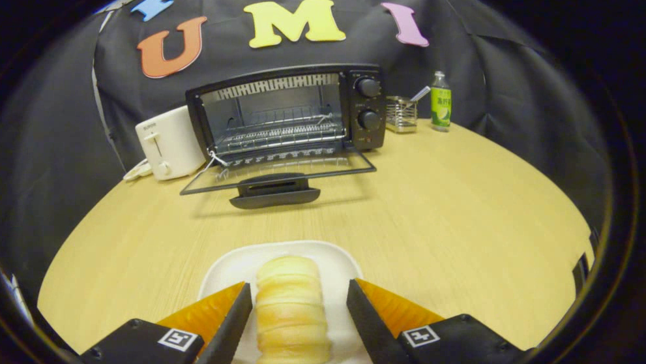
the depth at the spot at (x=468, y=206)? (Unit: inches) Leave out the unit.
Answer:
9.5
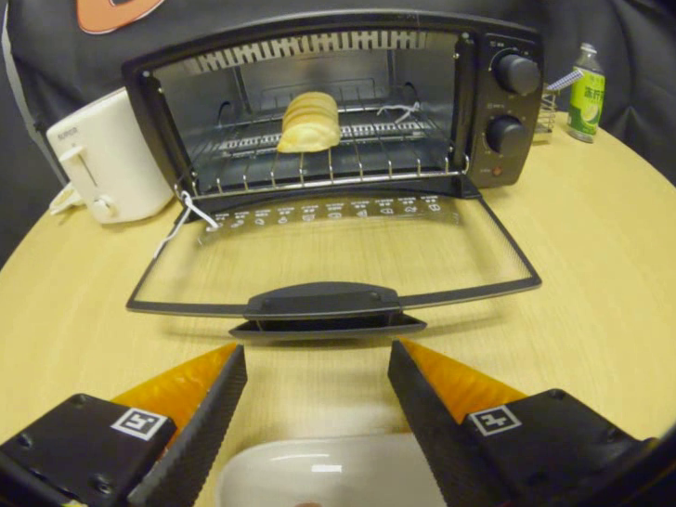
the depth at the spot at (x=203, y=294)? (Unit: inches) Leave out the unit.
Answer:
8.7
